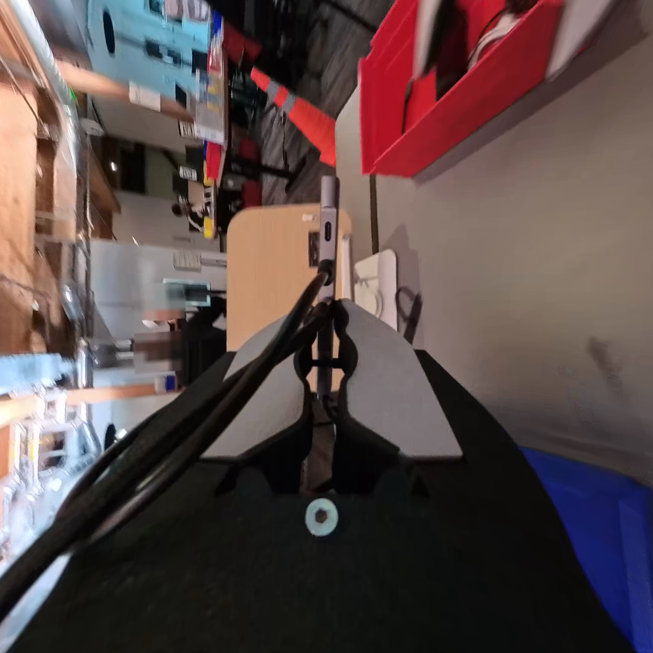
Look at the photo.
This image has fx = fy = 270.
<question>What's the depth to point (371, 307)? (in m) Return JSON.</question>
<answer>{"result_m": 0.616}</answer>
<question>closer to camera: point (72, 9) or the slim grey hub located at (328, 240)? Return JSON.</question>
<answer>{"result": "slim grey hub located at (328, 240)"}</answer>
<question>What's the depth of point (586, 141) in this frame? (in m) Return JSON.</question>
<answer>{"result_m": 0.291}</answer>
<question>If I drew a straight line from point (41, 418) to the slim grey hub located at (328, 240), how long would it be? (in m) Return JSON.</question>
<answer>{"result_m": 5.365}</answer>
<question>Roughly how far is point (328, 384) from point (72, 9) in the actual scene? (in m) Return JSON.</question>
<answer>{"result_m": 6.207}</answer>
